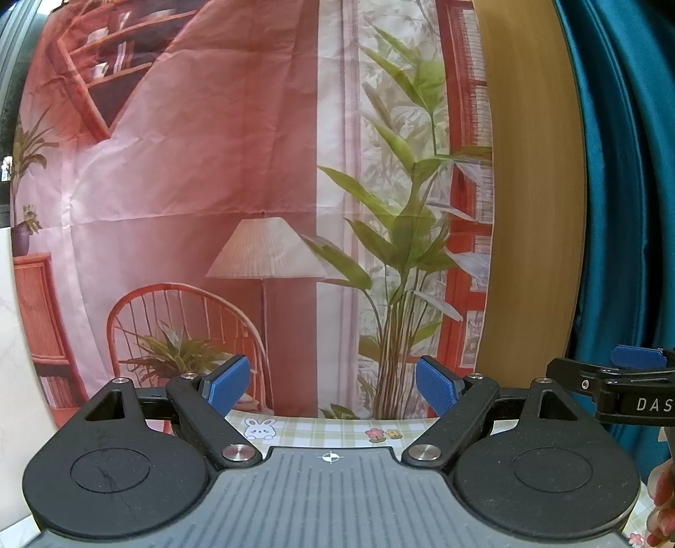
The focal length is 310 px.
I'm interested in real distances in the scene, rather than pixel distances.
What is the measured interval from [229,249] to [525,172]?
2.066 feet

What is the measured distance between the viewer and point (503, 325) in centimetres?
65.4

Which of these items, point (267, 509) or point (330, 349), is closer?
point (267, 509)

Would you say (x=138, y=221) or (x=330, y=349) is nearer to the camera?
(x=138, y=221)

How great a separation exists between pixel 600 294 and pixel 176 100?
1064 mm

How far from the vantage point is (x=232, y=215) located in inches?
21.77

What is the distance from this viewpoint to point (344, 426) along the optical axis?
64.7 cm

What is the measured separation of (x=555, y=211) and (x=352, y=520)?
762mm

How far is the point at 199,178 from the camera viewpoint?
52.5cm

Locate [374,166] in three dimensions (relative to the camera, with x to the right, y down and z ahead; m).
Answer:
(0.076, -0.212, 0.552)

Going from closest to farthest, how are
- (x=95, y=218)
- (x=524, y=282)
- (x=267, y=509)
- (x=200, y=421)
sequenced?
(x=267, y=509) < (x=200, y=421) < (x=95, y=218) < (x=524, y=282)

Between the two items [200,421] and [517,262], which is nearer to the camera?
[200,421]

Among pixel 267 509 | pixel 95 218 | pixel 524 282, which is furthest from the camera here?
pixel 524 282

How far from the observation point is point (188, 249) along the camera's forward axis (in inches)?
22.05

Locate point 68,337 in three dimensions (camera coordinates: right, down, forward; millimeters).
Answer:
(-649, 138, 559)

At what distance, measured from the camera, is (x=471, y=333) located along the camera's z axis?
2.159 feet

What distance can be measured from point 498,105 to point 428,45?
0.192 metres

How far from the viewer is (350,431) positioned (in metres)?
0.632

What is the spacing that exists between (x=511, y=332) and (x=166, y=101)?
0.900m

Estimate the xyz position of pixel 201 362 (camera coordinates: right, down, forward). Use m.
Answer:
(-0.293, 0.181, 0.644)

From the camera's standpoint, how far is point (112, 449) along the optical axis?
0.162ft

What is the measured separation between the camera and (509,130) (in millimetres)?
535

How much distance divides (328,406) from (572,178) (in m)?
0.801
